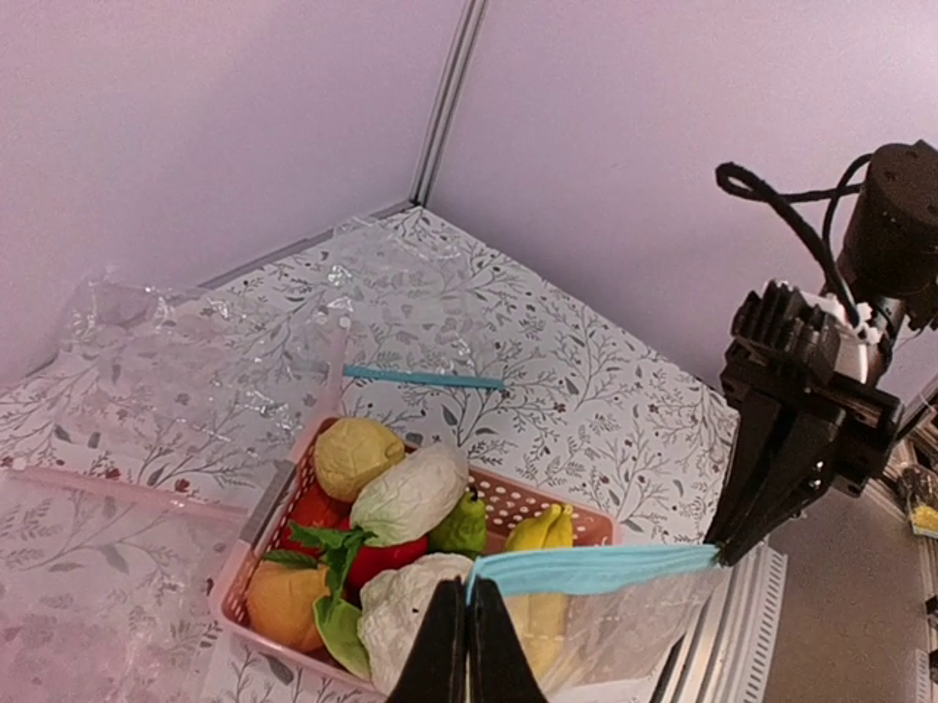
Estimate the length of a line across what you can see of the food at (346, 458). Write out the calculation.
Real size ≈ 6.7 cm
Endpoints: (320, 481), (384, 427)
Apparent size = √((384 - 320)² + (481 - 427)²) = 84 px
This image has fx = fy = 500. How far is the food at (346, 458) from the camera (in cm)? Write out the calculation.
Depth = focal length × real size / apparent size = 500 × 6.7 / 84 = 39.9 cm
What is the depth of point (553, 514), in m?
0.404
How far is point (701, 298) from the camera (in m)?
0.783
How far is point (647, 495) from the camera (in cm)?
56.7
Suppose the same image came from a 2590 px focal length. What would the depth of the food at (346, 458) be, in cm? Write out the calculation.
Depth = focal length × real size / apparent size = 2590 × 6.7 / 84 = 206.6 cm
